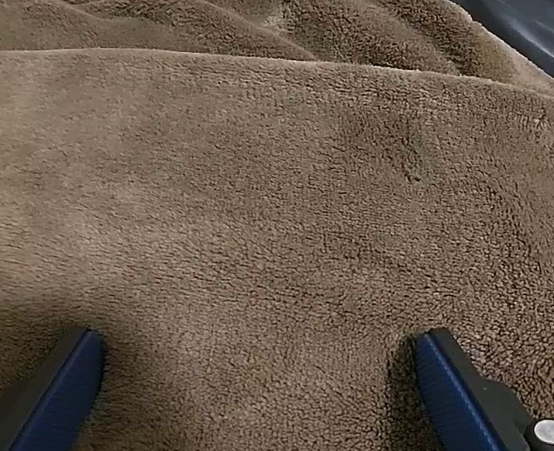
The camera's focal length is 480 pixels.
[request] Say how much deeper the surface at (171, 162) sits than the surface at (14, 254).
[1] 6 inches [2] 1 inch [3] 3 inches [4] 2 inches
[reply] 2
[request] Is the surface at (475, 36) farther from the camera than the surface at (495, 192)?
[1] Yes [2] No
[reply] 1
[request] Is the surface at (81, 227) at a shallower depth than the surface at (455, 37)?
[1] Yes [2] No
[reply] 1
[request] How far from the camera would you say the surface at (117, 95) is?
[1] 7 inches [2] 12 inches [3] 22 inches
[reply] 1
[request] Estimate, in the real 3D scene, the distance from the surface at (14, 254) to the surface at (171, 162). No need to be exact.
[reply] 2 inches
